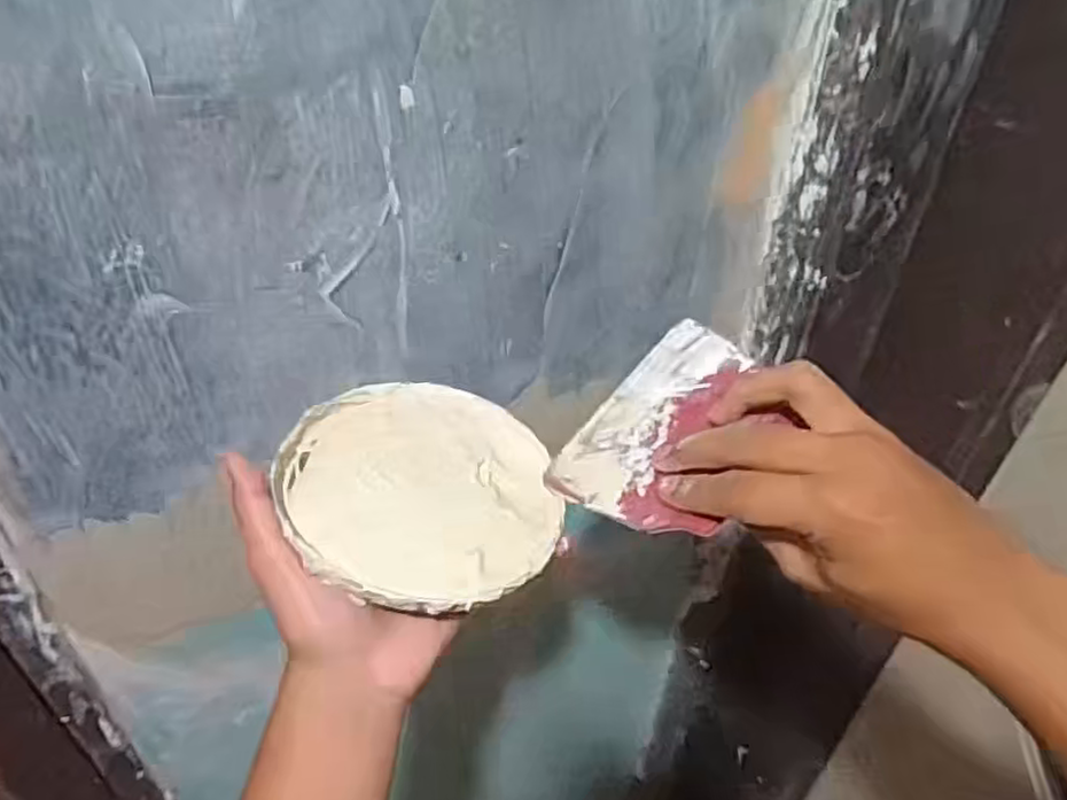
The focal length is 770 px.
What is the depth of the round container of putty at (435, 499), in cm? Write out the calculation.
Opposite edges: (272, 499), (564, 499)
True size ≈ 15.6 cm
Size in pixels = 564 − 272 = 292 px
Distance from the camera = focal length × true size ÷ size in pixels = 770 × 15.6 ÷ 292 = 41.1 cm
